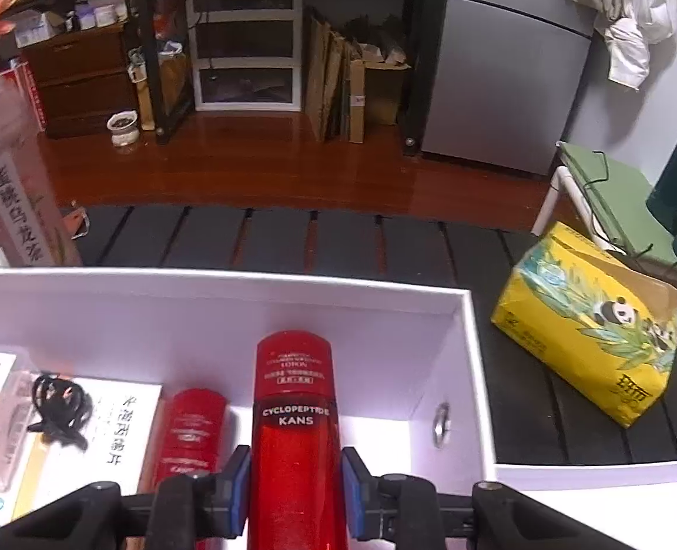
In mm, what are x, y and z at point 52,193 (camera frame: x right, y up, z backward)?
(-201, 68, -262)

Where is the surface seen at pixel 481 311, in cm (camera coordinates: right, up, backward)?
(11.1, -2.6, -32.9)

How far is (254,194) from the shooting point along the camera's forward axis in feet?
4.357

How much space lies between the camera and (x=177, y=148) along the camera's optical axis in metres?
1.515

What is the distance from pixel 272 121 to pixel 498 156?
2.886 ft

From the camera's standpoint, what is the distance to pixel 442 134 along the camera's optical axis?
4.824ft

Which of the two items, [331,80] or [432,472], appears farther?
[331,80]

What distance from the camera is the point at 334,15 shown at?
160.8cm

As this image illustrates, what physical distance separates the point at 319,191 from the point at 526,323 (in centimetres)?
112.6

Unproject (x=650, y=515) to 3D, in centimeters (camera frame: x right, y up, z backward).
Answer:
(21.7, -14.5, -20.4)

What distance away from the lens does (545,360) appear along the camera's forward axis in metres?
0.287

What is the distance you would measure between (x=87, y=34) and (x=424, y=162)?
1363mm

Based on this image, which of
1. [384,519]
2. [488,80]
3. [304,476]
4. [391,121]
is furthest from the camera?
[391,121]

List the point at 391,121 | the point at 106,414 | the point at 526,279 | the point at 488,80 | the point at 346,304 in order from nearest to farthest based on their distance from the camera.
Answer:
the point at 346,304 → the point at 106,414 → the point at 526,279 → the point at 488,80 → the point at 391,121

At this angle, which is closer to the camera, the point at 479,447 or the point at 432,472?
the point at 479,447

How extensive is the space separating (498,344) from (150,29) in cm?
147.2

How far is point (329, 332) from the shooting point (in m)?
0.191

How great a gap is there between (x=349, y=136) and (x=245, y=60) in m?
0.555

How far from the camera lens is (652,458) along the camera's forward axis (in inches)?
9.58

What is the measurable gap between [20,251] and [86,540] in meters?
0.276

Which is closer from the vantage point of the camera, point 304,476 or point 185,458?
point 304,476

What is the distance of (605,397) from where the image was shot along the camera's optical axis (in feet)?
0.843

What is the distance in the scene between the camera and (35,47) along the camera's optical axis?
4.239ft
